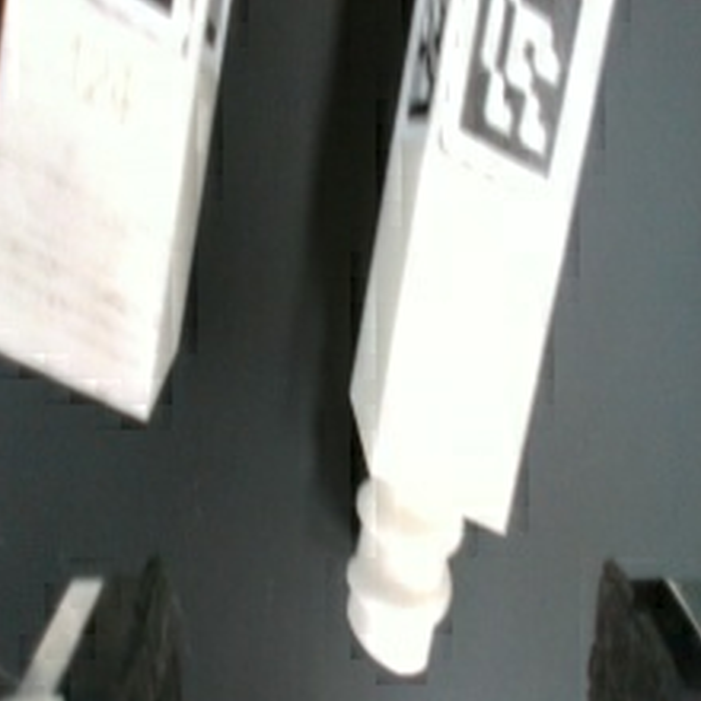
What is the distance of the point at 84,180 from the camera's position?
8.8cm

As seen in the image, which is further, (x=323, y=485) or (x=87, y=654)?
(x=323, y=485)

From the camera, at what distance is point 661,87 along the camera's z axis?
13.2cm

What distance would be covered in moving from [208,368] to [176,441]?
1.3 cm

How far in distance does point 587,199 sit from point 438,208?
5.9 centimetres

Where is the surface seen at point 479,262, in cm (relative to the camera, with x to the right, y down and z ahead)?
(2.6, -1.0, 9.9)

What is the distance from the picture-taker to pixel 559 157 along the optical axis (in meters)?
0.099

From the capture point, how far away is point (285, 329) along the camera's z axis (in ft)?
0.415

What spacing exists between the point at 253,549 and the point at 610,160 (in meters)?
0.110

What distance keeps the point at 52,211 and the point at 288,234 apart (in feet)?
0.167

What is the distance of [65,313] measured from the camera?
0.296 feet

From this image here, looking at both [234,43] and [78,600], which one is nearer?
[78,600]

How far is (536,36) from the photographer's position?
0.314 ft

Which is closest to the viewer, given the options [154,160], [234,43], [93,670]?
[93,670]

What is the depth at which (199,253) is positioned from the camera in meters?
0.121

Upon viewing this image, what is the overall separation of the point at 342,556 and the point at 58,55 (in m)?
0.091

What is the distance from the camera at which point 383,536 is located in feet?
0.361

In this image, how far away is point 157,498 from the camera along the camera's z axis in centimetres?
12.7

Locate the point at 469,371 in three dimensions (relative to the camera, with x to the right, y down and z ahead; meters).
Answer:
(0.024, 0.002, 0.102)

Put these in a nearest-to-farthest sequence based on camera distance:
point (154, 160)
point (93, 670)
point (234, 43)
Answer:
1. point (93, 670)
2. point (154, 160)
3. point (234, 43)

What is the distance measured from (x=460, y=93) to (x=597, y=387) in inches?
2.93

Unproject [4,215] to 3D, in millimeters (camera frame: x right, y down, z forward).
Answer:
(-59, -13, 87)

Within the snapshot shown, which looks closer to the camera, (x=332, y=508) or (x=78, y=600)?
(x=78, y=600)
